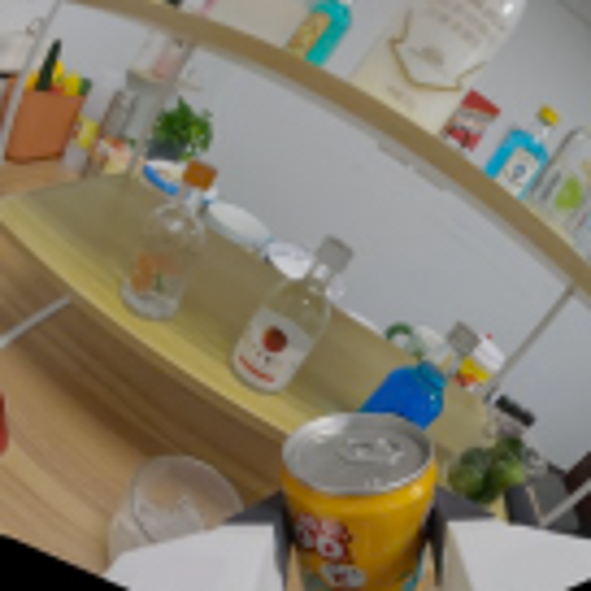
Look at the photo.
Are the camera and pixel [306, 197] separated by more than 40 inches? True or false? True.
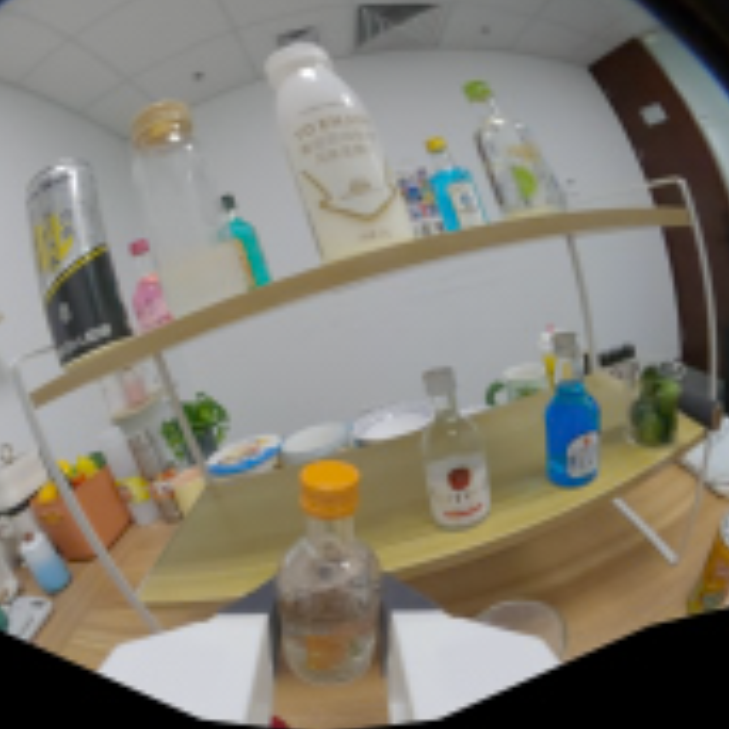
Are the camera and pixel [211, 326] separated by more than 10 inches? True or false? False.
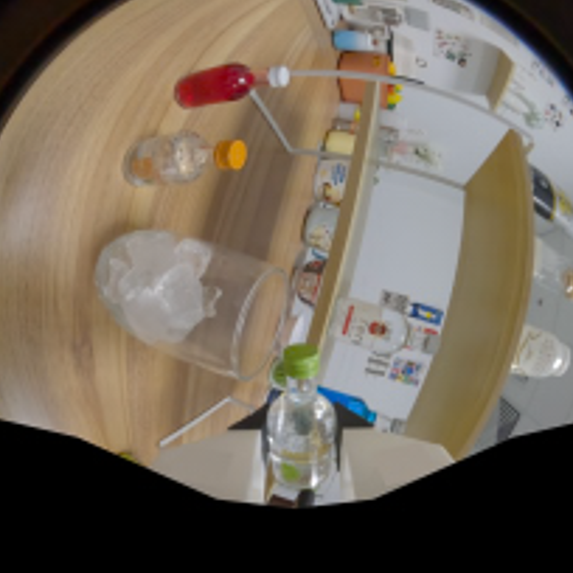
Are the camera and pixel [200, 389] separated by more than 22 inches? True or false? False.
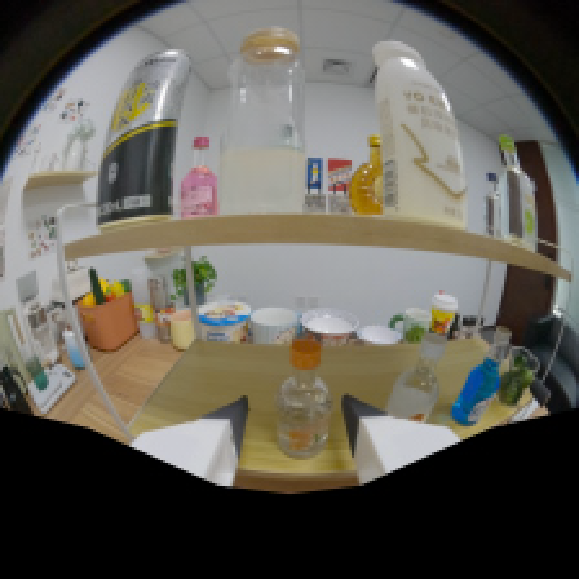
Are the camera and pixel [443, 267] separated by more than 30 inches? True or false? True.
